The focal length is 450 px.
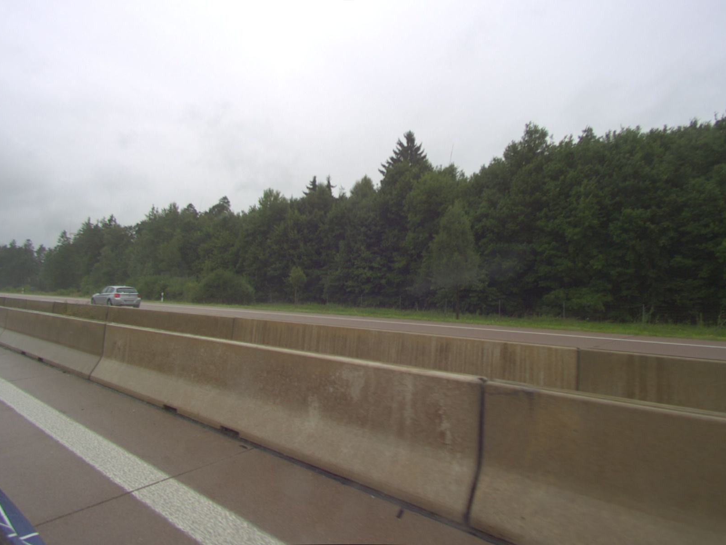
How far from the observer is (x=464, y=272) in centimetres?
3513

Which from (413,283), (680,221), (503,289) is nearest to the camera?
(680,221)

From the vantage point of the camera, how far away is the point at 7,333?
1010cm

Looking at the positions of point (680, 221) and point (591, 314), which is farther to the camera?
point (591, 314)

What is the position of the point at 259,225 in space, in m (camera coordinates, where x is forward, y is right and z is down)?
(70.40, -16.18, -7.07)

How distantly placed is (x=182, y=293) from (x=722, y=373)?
6056 cm

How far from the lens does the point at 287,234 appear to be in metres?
64.8

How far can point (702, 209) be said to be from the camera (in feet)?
112

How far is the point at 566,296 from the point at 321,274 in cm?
3109

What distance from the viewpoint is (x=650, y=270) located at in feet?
118

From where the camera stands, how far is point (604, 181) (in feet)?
146

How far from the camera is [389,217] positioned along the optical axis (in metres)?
54.7

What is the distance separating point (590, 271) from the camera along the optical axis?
3833 centimetres

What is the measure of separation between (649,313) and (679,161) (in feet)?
41.0

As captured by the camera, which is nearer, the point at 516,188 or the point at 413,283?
the point at 516,188

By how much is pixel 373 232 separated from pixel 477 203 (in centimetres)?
1318

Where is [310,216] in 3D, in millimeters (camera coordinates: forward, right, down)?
(68039, -7970, -8156)

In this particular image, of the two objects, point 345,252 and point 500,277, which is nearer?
point 500,277

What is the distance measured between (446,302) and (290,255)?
26.7 meters

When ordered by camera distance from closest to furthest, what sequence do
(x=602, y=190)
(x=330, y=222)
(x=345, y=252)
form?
(x=602, y=190), (x=345, y=252), (x=330, y=222)

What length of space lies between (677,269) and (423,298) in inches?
899

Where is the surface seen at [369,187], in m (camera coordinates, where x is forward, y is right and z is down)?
(76.95, 1.10, -14.01)

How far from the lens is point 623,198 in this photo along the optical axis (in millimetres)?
37529
